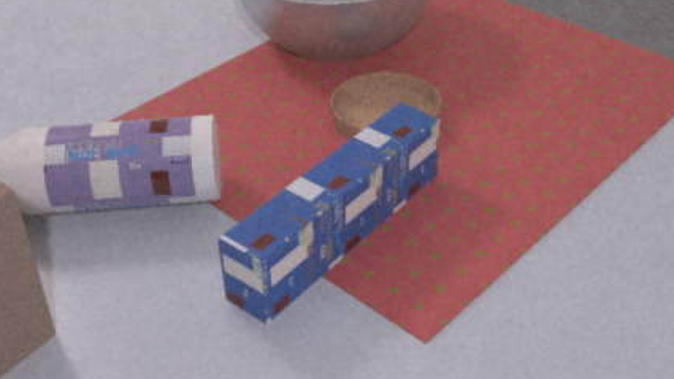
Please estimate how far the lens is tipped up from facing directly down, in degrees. 51
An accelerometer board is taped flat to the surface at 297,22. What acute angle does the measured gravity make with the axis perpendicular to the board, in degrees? 78
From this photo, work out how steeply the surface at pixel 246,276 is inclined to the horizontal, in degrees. 90
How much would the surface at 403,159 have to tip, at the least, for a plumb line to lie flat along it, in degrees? 1
